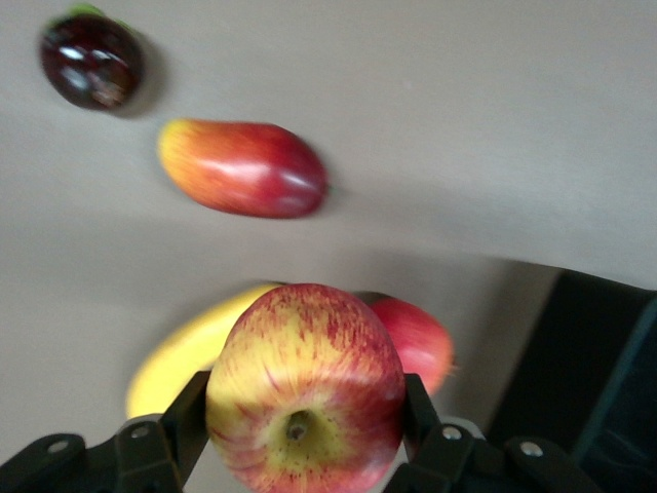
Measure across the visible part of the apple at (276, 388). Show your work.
Real size ≈ 6.7 cm
Opposite edges: (207, 388), (404, 388)
Size in pixels = 404 - 207 = 197 px
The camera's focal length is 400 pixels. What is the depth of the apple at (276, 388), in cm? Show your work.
Depth = focal length · real size / size in pixels = 400 · 6.7 / 197 = 13.6 cm
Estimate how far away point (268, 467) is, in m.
0.13
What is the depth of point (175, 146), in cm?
26.6
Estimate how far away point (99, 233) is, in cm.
31.7
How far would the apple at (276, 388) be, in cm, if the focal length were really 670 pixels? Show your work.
Depth = focal length · real size / size in pixels = 670 · 6.7 / 197 = 22.8 cm
